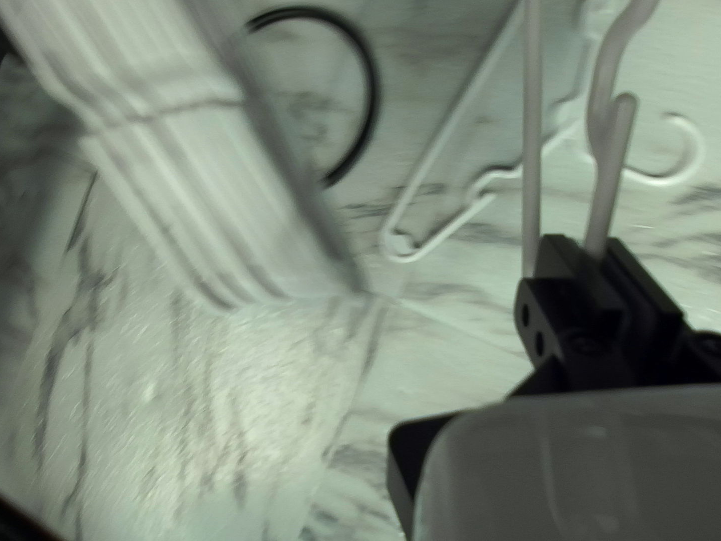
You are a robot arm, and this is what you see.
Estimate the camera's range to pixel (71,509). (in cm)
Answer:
Estimated at 47.8 centimeters.
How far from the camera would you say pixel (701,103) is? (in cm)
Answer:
Somewhere near 36.0 centimeters.
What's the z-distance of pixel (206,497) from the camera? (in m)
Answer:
It's roughly 0.441 meters from the lens.
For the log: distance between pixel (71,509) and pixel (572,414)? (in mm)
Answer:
I get 525 millimeters.
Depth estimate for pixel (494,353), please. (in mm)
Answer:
It's roughly 385 millimeters from the lens.
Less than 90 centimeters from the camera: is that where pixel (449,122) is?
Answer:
yes
